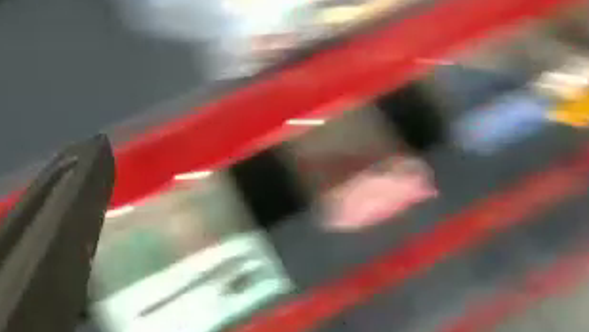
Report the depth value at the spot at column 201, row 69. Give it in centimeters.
roughly 36.1 cm
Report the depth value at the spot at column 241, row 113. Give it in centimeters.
roughly 35.5 cm
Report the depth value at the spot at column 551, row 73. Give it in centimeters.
roughly 77.2 cm
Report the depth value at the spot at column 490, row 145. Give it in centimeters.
roughly 75.7 cm
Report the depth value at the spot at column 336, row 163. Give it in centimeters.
roughly 73.2 cm
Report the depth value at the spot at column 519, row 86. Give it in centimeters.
roughly 76.4 cm
